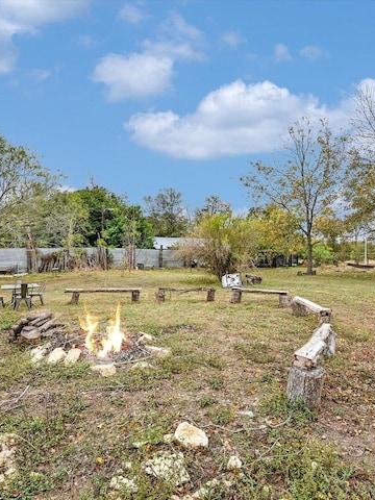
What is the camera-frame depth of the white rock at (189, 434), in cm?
255.1
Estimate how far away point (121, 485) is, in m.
2.151
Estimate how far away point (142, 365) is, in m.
3.891
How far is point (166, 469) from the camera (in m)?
2.268
